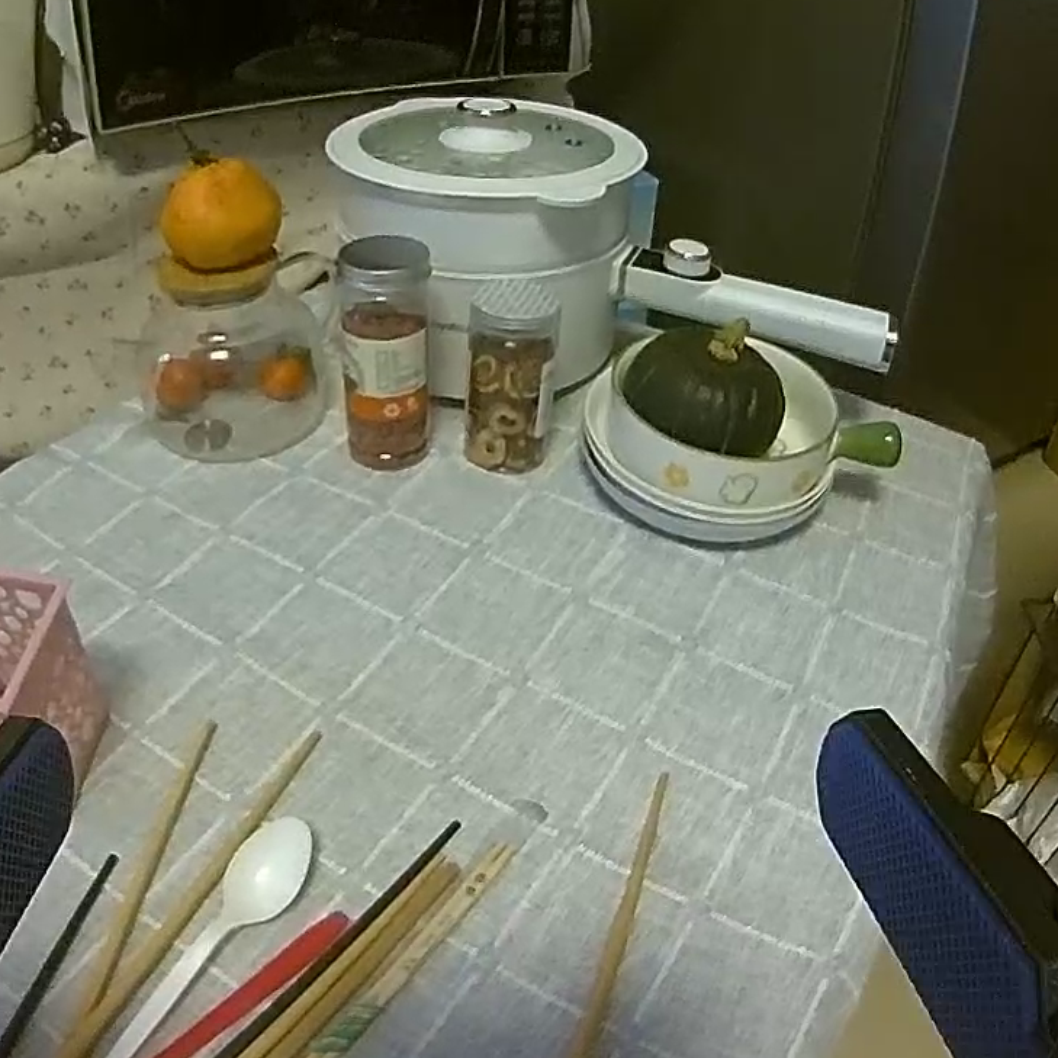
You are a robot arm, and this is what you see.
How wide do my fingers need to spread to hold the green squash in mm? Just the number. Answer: 100
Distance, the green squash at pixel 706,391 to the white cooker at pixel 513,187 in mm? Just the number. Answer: 178
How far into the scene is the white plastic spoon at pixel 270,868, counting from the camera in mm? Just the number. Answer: 358
